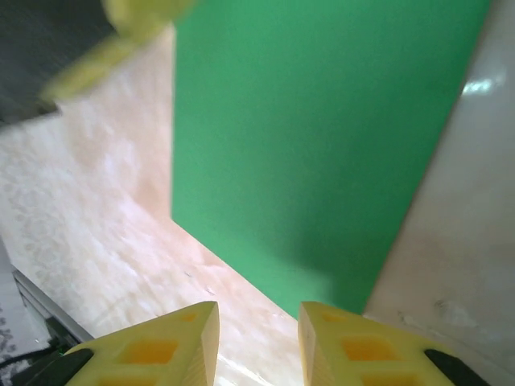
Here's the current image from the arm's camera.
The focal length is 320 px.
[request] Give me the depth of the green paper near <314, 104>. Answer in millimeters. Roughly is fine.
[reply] Approx. 85 mm
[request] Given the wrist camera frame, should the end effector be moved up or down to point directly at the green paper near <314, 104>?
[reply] Up
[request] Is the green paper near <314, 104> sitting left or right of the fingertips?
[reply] Right
